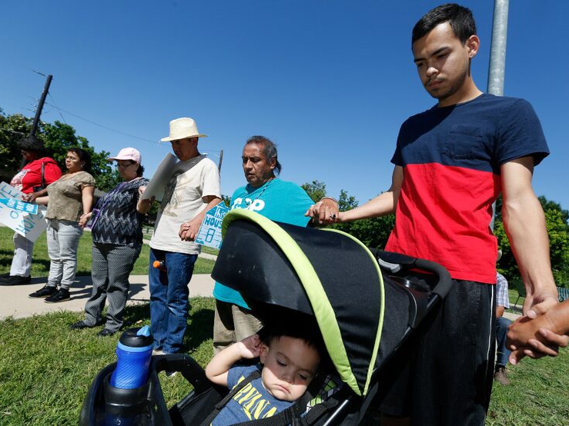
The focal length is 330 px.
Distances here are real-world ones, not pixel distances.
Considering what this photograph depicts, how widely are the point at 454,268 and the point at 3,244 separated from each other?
11.9m

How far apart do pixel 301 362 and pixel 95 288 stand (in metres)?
3.50

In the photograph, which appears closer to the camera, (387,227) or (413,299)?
(413,299)

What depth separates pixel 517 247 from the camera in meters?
1.42

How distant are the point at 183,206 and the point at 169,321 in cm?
125

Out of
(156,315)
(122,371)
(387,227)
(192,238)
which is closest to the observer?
(122,371)

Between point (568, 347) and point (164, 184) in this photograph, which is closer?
point (164, 184)

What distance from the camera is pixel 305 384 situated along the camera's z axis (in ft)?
5.20

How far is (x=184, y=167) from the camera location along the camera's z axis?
12.0ft

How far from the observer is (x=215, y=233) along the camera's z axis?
3.14 m

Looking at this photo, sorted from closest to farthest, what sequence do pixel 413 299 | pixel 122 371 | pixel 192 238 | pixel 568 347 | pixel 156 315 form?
1. pixel 122 371
2. pixel 413 299
3. pixel 192 238
4. pixel 156 315
5. pixel 568 347

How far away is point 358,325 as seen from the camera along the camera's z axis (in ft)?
4.29

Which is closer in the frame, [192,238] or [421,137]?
[421,137]

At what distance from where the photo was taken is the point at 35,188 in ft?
17.6

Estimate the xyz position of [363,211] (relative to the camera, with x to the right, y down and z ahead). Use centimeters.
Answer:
(51, -1, 212)

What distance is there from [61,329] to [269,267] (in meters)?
4.03

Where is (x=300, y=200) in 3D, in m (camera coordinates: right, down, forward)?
(0.14, -0.11, 2.95)

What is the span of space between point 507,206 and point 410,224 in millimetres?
464

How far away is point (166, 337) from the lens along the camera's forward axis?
3.53 metres

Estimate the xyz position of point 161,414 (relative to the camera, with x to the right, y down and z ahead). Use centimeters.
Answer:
(-41, 67, 110)

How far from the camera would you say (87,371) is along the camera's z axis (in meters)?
3.02

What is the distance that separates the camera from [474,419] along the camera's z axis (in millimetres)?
1516

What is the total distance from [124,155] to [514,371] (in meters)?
6.27
